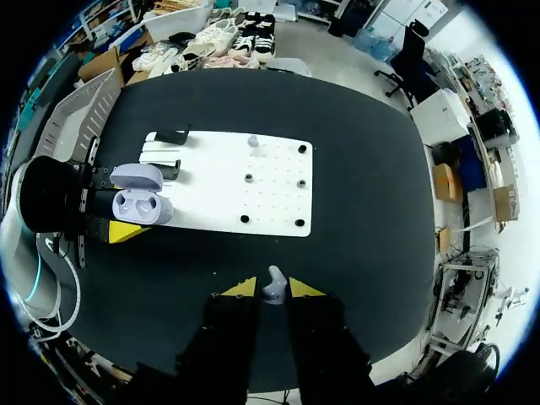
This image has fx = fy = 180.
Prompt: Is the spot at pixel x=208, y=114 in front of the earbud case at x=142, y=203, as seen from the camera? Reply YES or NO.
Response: NO

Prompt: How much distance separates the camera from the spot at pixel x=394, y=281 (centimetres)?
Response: Depth: 30 centimetres.

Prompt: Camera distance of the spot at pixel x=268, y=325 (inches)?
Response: About 10 inches from the camera.

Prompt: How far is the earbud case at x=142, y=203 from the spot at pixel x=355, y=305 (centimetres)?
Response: I'd say 35 centimetres.

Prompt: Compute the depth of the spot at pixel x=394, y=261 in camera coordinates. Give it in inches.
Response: The depth is 12 inches.

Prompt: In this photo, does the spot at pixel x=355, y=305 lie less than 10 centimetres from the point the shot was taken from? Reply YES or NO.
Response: NO

